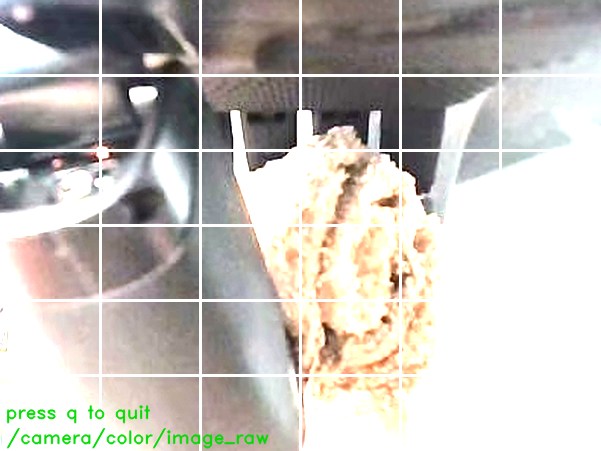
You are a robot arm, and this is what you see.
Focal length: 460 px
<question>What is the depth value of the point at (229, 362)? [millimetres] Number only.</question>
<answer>70</answer>
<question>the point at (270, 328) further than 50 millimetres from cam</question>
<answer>Yep.</answer>
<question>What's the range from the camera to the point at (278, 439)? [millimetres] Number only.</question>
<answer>80</answer>
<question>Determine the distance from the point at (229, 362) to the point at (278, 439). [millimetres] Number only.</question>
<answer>21</answer>
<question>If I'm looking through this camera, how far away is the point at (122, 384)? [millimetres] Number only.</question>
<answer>66</answer>
